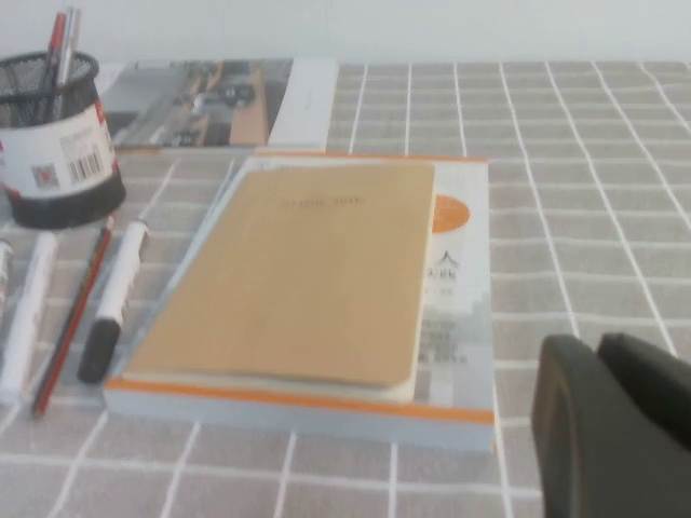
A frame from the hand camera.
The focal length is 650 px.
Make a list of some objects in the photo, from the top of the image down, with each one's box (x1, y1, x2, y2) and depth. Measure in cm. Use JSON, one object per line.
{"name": "black mesh pen holder", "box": [0, 53, 125, 229], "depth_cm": 44.4}
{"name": "magazine", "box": [96, 59, 294, 148], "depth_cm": 64.4}
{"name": "tan notebook", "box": [123, 163, 434, 399], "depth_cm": 35.7}
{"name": "dark red pencil", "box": [32, 216, 114, 418], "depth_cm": 35.8}
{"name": "white marker", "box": [78, 220, 148, 383], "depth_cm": 35.6}
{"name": "white marker", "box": [0, 232, 58, 400], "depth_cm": 35.9}

